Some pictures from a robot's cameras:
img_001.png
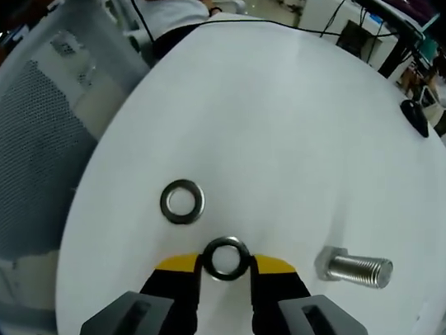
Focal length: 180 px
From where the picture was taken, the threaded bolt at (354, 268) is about 0.07 metres away.
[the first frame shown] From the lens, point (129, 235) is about 0.12 metres away.
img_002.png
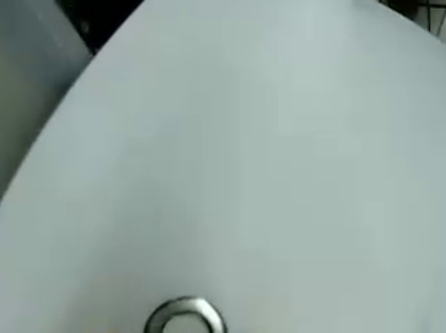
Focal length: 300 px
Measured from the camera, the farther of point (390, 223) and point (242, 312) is point (390, 223).
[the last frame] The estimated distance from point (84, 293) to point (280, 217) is 0.10 metres.
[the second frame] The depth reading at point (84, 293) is 0.12 metres.
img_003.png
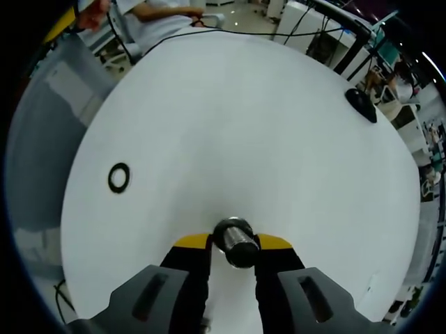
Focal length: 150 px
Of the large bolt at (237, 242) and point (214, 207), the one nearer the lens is the large bolt at (237, 242).
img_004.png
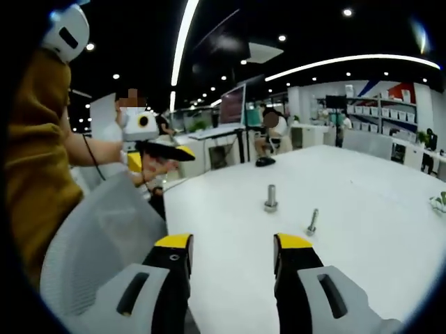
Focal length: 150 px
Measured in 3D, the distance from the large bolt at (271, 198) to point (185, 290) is 0.31 metres.
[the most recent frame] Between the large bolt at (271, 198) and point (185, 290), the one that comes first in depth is point (185, 290).
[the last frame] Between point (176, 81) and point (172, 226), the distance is 4.47 metres.
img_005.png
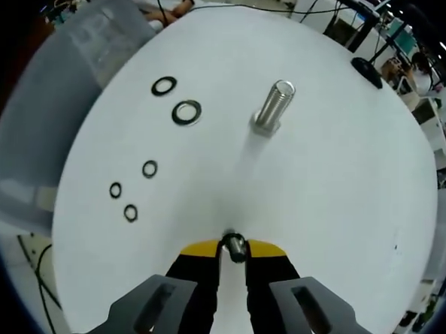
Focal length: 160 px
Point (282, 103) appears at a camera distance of 0.11 metres.
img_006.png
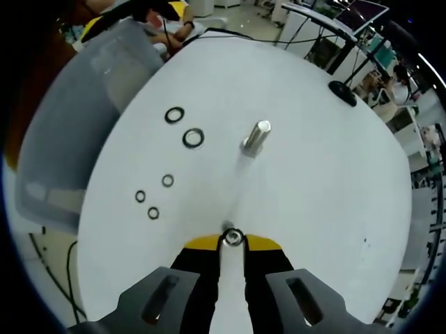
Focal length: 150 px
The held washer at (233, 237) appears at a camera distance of 0.12 metres.
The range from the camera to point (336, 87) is 0.28 metres.
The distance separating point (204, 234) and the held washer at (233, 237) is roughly 0.08 metres.
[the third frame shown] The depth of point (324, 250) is 0.13 metres.
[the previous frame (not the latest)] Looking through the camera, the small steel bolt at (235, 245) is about 0.11 metres away.
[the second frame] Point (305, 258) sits 0.14 metres from the camera.
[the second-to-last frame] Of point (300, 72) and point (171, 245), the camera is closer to point (171, 245).
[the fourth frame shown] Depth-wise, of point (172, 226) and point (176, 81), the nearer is point (172, 226).
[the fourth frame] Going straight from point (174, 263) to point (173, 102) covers 5.14 metres.
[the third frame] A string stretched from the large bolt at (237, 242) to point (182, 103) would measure 0.16 metres.
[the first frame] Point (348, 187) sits 0.14 metres from the camera.
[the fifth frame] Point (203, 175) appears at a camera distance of 0.15 metres.
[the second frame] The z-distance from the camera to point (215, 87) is 0.18 metres.
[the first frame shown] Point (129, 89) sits 0.19 metres from the camera.
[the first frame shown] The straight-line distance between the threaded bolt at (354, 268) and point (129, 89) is 0.29 metres.
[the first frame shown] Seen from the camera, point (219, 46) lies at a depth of 0.21 metres.
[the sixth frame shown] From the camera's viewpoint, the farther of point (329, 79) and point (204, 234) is point (329, 79).
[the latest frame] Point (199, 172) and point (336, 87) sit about 0.42 metres from each other.
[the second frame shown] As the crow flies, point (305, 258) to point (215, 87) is 0.11 metres.
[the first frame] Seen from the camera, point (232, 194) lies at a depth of 0.13 metres.
